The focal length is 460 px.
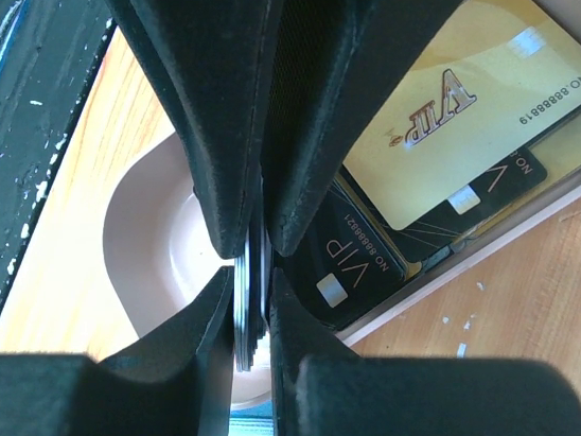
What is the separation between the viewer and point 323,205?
0.174 metres

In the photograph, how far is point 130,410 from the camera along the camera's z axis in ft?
0.149

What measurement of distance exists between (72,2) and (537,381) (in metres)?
0.289

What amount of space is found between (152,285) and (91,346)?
0.186 ft

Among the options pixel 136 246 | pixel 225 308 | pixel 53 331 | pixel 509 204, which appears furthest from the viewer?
pixel 53 331

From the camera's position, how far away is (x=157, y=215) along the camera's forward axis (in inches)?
7.53

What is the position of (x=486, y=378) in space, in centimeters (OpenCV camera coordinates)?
(1.4, 1.2, 3.3)

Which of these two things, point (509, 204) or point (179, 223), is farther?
point (179, 223)

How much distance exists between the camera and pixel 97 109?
0.234 meters

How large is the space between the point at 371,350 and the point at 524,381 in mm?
153

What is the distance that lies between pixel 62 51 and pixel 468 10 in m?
0.207

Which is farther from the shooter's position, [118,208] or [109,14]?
[109,14]

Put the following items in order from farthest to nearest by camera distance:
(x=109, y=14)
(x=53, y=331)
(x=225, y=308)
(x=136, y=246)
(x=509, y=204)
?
(x=109, y=14)
(x=53, y=331)
(x=136, y=246)
(x=509, y=204)
(x=225, y=308)

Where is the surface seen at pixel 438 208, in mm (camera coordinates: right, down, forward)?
(50, -3, 158)

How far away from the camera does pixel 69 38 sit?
0.806ft

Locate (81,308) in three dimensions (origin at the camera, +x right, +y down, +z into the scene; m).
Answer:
(-0.103, 0.044, 0.219)

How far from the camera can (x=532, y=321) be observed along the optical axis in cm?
16.7

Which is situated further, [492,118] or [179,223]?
[179,223]

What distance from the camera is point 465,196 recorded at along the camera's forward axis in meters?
0.156

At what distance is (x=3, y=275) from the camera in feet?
0.773

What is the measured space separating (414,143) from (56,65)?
0.657 ft

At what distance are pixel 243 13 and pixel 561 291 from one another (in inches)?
6.32

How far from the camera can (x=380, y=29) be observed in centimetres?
6.1
